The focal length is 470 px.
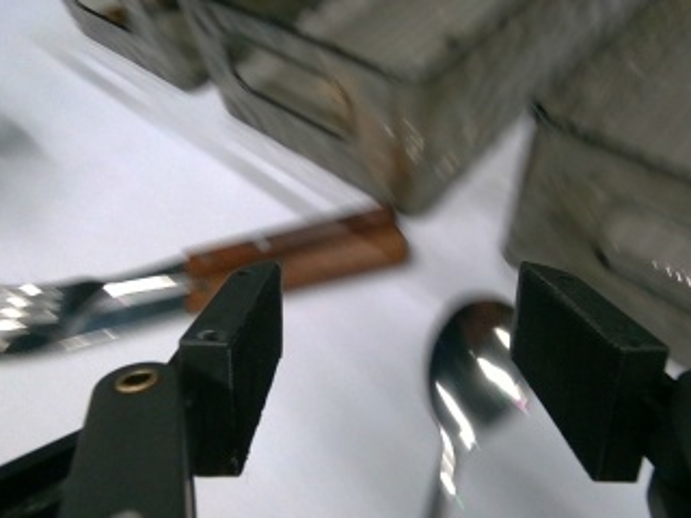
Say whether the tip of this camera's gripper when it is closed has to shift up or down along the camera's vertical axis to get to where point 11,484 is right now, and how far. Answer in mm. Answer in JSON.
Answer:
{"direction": "down", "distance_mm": 23}

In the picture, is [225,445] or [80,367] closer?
[225,445]

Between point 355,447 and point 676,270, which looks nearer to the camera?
point 355,447

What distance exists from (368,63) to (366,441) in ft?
0.44

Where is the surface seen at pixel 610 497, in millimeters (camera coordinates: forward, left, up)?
(146, -84, -76)

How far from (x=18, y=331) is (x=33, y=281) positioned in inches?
1.18

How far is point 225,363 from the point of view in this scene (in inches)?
2.77

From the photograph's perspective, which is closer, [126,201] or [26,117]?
[126,201]

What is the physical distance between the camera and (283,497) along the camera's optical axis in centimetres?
15.9

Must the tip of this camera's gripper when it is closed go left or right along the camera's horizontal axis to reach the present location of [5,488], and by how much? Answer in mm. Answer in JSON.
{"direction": "left", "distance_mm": 54}

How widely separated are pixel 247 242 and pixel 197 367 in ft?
0.47

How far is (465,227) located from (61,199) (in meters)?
0.22

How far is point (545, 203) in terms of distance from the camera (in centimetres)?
15.8

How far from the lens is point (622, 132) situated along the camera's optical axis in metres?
0.23

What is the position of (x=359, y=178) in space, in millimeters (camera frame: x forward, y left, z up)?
(224, -7, 39)

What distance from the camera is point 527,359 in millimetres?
97

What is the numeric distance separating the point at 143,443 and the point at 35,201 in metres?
0.27

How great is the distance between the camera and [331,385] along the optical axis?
0.18 meters

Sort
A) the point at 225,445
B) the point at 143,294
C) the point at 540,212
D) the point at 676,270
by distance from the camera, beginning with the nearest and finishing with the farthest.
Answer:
1. the point at 225,445
2. the point at 540,212
3. the point at 676,270
4. the point at 143,294

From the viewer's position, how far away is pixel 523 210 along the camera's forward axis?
0.17m

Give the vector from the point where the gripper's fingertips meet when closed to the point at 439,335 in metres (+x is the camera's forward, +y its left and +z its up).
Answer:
(0.071, -0.027, -0.023)

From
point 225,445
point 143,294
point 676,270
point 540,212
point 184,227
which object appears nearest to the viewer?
point 225,445

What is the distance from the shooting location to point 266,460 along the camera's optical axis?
166mm

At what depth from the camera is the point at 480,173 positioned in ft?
0.75

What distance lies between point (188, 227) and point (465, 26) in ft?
0.71

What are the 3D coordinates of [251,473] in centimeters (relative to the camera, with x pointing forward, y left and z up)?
(16.5, 3.3, -7.6)

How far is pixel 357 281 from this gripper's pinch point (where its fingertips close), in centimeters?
9.2
